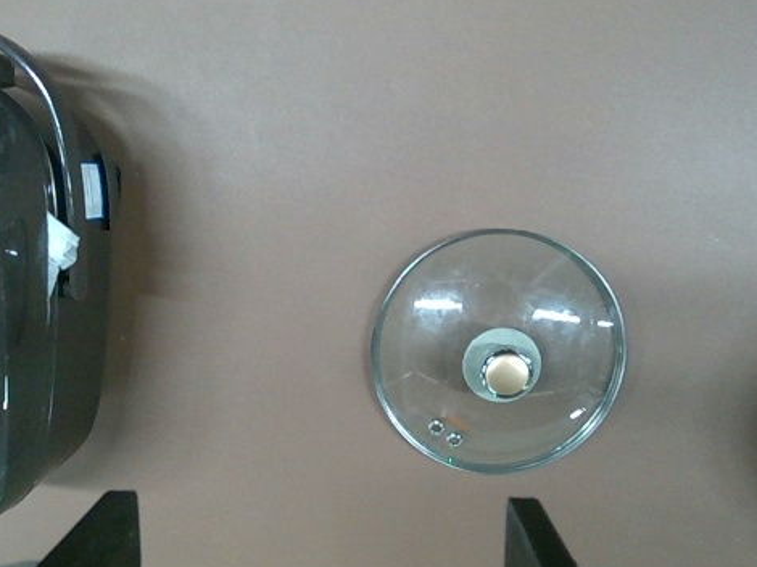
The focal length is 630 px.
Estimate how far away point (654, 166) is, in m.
0.562
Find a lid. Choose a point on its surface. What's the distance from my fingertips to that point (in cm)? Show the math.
Where the fingertips would meet: at (323, 531), depth ~ 16.4 cm
Lid: at (498, 340), depth ~ 55.5 cm
Forward = object depth - fingertip depth = 55.5 - 16.4 = 39.1 cm
Right of the fingertips ~ 13.1 cm
Down from the fingertips ~ -2.2 cm
Distance = sqrt(forward**2 + right**2 + down**2) = sqrt(39.1**2 + 13.1**2 + (-2.2)**2) = 41.3 cm
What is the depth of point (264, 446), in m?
0.624
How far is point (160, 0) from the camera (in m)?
0.554
